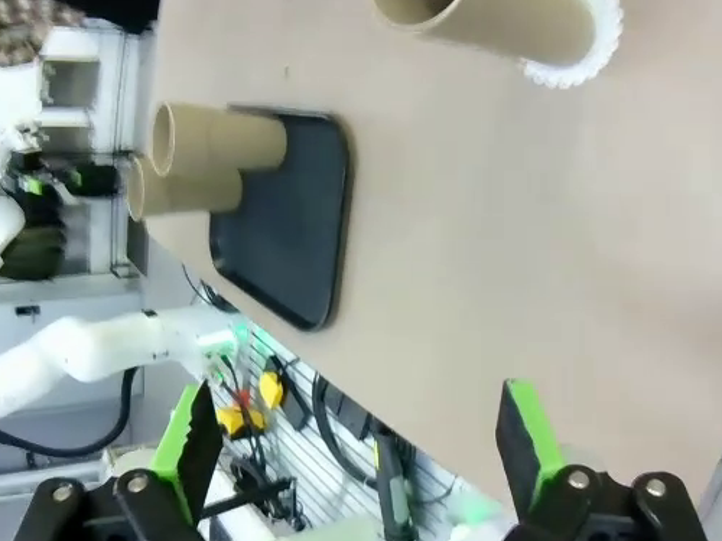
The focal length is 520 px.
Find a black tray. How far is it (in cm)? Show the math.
Location: (276, 247)
Opposite edges: (267, 306), (293, 111)
Span in the image = sqrt((293 - 267)^2 + (306 - 111)^2) = 197 px
Actual span ≈ 26.2 cm
Distance from the camera = focal length * actual span / span in the image = 520 * 26.2 / 197 = 69.2 cm
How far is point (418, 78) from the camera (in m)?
0.473
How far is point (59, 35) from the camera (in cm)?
350.0
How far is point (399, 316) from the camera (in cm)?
51.8
